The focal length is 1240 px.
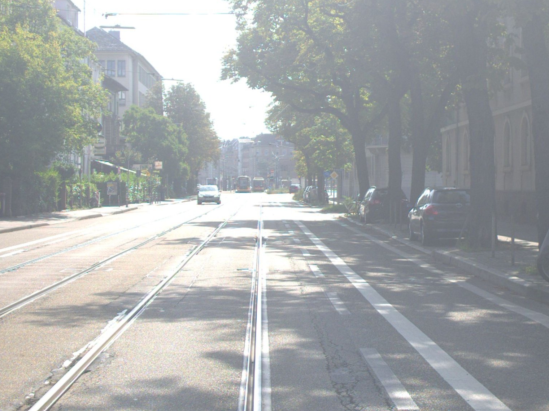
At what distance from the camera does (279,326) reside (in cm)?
1321

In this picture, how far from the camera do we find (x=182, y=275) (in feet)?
67.4

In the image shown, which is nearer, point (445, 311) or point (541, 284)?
point (445, 311)

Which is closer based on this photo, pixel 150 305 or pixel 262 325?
pixel 262 325

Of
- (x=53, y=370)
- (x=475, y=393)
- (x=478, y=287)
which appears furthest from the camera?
(x=478, y=287)

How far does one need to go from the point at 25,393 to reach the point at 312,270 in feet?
41.5

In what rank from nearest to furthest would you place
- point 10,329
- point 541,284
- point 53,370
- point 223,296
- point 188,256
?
point 53,370 < point 10,329 < point 223,296 < point 541,284 < point 188,256

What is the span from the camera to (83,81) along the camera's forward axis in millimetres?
59283

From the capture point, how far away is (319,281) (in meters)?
19.2

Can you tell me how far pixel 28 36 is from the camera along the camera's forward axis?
58647mm

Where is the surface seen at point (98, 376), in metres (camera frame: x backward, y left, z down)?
(-9.78, 1.39, 1.35)

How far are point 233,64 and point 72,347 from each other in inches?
1879

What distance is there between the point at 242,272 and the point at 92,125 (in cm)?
4536

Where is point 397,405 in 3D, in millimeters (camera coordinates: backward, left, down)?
(-8418, -840, 1356)

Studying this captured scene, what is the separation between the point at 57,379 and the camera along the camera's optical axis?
9.70 metres

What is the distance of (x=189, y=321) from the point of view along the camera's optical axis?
1357 cm

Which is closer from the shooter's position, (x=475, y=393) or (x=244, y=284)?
(x=475, y=393)

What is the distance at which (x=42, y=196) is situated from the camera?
2377 inches

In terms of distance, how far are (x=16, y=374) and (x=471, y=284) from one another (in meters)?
10.9

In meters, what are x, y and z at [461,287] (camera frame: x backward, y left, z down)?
(-18.70, -2.82, 1.24)

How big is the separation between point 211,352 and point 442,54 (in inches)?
1221

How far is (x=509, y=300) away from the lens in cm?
1680

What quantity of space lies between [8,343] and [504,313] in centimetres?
619
